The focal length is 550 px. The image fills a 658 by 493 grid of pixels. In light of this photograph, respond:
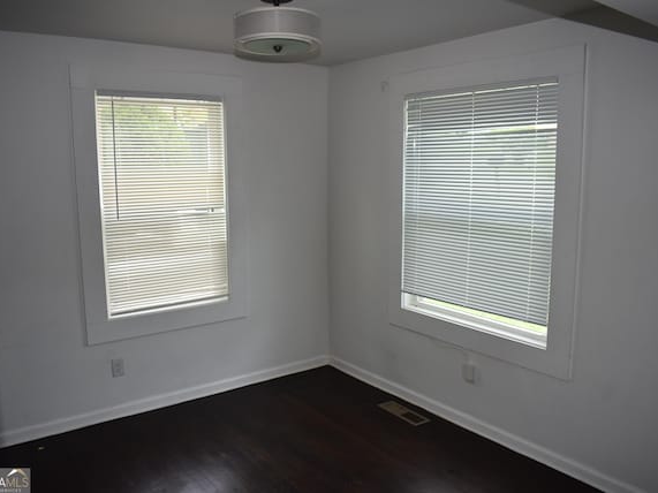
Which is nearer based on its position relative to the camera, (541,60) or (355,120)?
(541,60)

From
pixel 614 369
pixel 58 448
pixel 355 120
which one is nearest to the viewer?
pixel 614 369

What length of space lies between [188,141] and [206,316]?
127 centimetres

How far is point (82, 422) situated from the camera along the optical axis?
3564 millimetres

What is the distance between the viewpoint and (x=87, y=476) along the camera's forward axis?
301 cm

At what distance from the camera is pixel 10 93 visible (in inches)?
125

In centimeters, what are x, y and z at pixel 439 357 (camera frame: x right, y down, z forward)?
(75, 75, 372)

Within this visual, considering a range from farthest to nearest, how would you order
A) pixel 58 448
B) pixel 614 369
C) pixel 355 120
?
pixel 355 120 → pixel 58 448 → pixel 614 369

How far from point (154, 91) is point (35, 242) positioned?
1225mm

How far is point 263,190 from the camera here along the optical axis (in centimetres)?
421

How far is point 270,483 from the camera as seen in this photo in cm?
296

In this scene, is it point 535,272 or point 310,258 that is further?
point 310,258

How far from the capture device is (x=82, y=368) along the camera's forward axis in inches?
140

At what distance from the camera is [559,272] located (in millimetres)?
2939

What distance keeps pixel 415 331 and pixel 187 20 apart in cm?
245

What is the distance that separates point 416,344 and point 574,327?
47.9 inches

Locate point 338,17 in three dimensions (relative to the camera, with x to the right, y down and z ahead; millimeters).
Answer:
(48, -1203, 2877)

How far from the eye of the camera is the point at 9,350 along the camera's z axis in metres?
3.29

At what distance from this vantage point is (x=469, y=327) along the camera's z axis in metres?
3.47

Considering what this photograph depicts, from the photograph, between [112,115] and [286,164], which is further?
[286,164]

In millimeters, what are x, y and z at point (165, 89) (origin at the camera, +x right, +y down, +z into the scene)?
(-1094, -1051, 3648)

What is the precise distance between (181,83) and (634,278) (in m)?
2.97

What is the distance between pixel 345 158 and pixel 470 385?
1.96 meters
